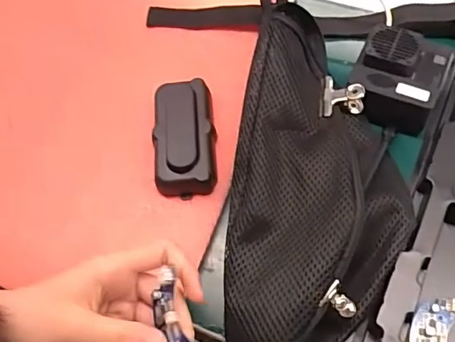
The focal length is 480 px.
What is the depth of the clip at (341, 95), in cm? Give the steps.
Opposite edges: (322, 96), (364, 96)
True span ≈ 3.5 cm
Span in the image = 364 - 322 = 42 px
Depth = focal length * true span / span in the image = 480 * 3.5 / 42 = 40.0 cm
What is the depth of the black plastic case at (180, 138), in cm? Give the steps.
Opposite edges: (179, 81), (187, 198)
True span ≈ 9.9 cm
Span in the image = sqrt((187 - 179)^2 + (198 - 81)^2) = 117 px
Depth = focal length * true span / span in the image = 480 * 9.9 / 117 = 40.6 cm
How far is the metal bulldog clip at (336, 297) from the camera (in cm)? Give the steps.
Opposite edges: (326, 291), (356, 312)
True span ≈ 2.4 cm
Span in the image = sqrt((356 - 326)^2 + (312 - 291)^2) = 37 px
Depth = focal length * true span / span in the image = 480 * 2.4 / 37 = 31.1 cm
